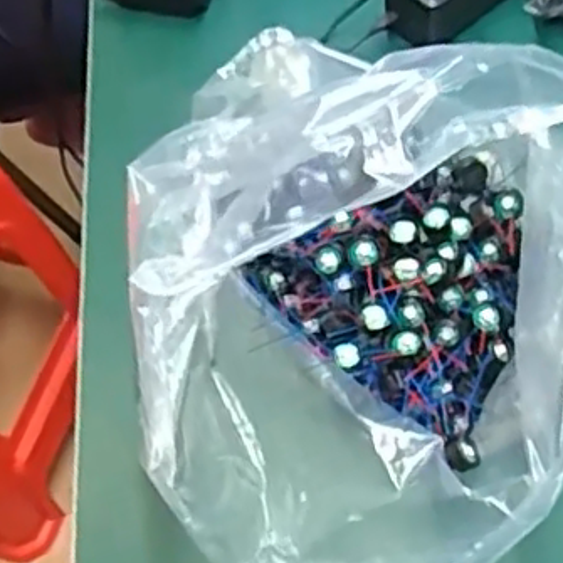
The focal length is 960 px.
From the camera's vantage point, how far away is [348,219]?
58.2 cm

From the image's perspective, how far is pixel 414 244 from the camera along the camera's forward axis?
57.7cm

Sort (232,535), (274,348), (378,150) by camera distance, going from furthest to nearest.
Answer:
1. (274,348)
2. (232,535)
3. (378,150)

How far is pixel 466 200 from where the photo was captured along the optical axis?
59.8cm

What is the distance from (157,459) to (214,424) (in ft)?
0.250

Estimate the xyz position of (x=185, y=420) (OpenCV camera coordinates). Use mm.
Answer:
(-53, 77, 527)

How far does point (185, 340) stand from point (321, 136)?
0.127 meters

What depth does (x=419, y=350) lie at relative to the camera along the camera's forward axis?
54.8 cm

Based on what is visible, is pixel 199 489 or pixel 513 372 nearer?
pixel 199 489

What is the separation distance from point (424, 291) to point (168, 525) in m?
0.206

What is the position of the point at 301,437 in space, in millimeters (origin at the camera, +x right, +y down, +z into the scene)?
(12, 95, 575)

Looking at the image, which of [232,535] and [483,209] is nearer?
[232,535]

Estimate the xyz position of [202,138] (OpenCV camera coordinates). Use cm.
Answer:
(-4.9, -8.9, 61.8)

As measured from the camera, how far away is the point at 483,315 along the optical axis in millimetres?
561

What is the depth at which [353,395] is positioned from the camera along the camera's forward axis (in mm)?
561

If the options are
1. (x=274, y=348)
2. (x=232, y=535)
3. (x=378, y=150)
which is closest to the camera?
(x=378, y=150)

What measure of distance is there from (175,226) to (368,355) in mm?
137

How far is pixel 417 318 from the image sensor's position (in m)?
0.559

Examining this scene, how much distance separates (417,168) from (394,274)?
157 millimetres

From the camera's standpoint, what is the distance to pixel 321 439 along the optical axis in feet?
1.870

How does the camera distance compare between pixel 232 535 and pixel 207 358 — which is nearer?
pixel 232 535

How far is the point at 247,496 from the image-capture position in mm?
543

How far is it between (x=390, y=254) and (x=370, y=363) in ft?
0.229
